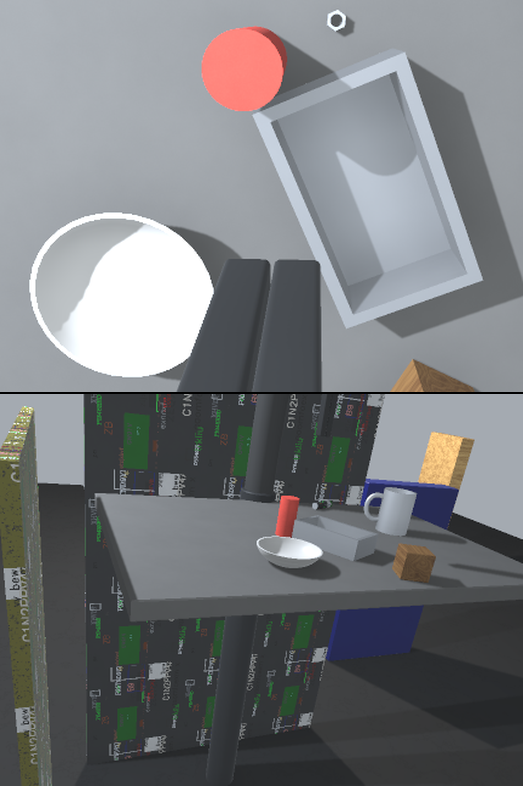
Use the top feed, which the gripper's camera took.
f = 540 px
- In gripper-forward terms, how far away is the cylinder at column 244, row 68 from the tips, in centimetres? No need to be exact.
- ~12 centimetres.
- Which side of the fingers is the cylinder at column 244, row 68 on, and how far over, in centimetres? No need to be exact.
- Left by 2 centimetres.
